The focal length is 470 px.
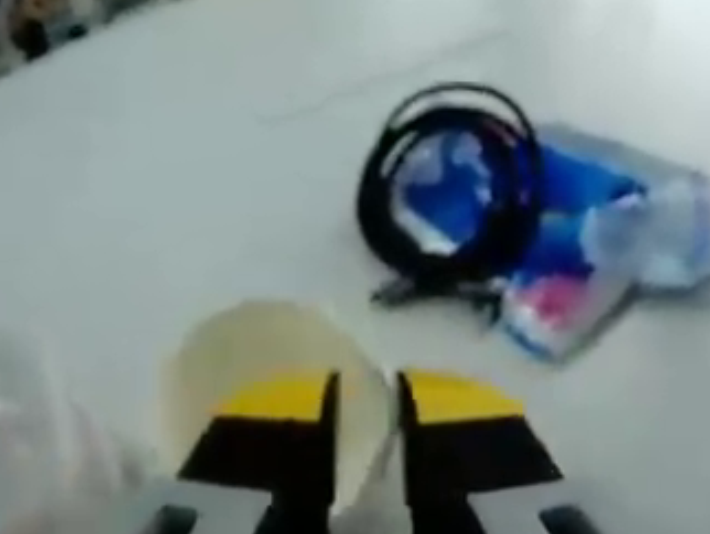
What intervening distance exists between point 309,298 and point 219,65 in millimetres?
352

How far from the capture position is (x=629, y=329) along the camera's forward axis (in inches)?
7.98

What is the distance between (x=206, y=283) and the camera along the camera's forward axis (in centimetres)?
26.3

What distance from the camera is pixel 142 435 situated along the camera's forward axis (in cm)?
20.0

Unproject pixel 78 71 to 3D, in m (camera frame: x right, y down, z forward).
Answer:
(-0.411, -0.266, 0.556)

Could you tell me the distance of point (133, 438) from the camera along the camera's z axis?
200 millimetres

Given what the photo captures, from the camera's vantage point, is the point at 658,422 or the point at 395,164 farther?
the point at 395,164

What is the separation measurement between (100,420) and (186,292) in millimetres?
91

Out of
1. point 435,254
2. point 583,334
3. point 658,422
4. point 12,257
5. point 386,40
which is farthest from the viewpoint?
point 386,40

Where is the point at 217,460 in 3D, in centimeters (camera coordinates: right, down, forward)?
(-2.6, 3.9, 8.4)

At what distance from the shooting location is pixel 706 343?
0.186m

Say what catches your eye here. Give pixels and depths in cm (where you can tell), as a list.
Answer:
- pale yellow paper cup (261, 376)
- coiled black cable (448, 188)
- blue plastic packet (574, 237): 20.3 cm
- white desk (188, 166): 34.5 cm

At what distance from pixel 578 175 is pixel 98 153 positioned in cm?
39.7

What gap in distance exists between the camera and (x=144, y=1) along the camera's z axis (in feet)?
5.783

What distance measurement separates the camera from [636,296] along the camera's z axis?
21.3cm

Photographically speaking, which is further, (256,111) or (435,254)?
(256,111)

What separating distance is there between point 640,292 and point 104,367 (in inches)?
11.31

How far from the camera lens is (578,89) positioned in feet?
1.144
